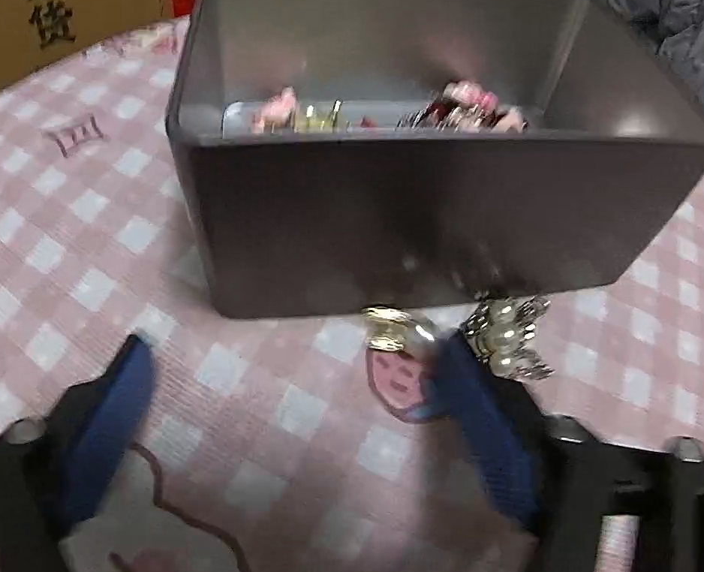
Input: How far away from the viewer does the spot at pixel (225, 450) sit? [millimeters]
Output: Approximately 110 mm
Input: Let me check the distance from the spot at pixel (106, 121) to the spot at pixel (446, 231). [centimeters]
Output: Approximately 14.5 cm
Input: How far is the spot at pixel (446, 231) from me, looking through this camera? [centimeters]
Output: Approximately 10.4 cm
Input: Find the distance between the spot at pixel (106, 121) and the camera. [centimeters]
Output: Approximately 16.2 cm
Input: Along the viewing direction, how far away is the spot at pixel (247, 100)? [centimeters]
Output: Approximately 16.7 cm
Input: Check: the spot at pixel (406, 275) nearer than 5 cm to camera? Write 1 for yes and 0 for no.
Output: 0
